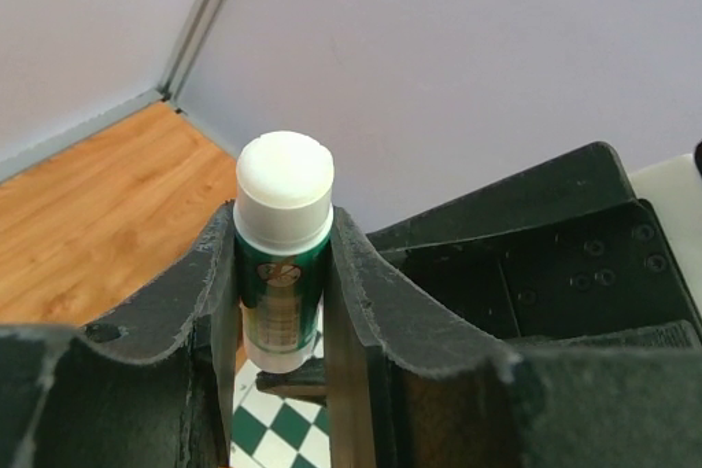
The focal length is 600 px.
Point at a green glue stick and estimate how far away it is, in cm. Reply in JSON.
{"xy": [281, 212], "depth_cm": 10.3}
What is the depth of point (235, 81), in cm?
91.3
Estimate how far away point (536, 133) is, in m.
0.76
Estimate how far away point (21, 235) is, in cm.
61.8
